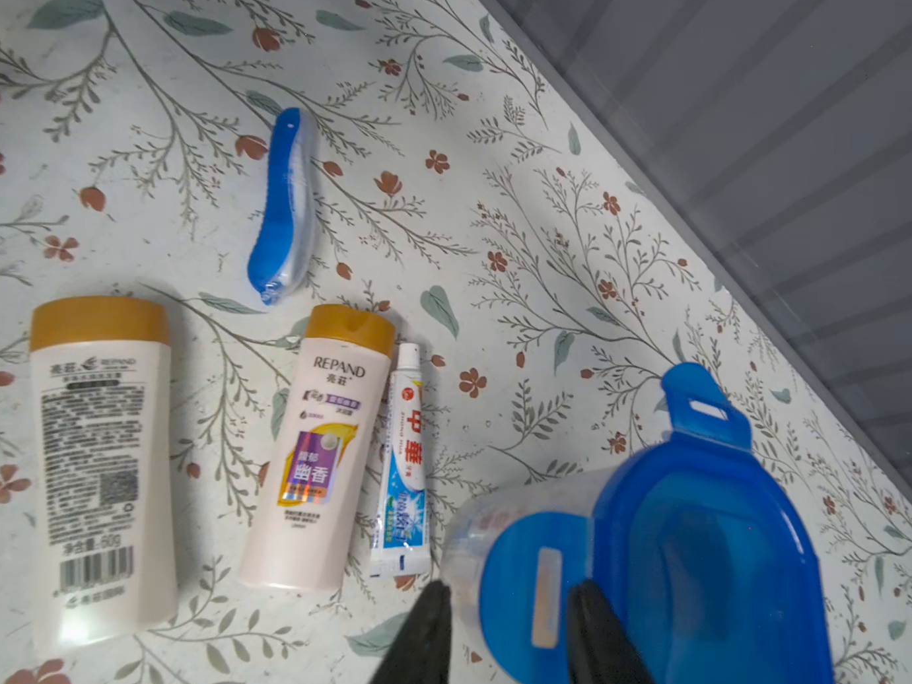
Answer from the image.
Q: How much is the width of the bottle near (x=308, y=499)? In metres, please. Reply in plain English.
A: Roughly 0.04 metres.
Q: How far off is the bottle near (x=308, y=499) from whoever took this picture? In metres, please. Reply in plain English.
A: About 0.19 metres.
Q: how far away is the bottle near (x=308, y=499) from the tan cap near (x=70, y=320)
In metres, please. Reply in plain English.
A: I'd say 0.11 metres.
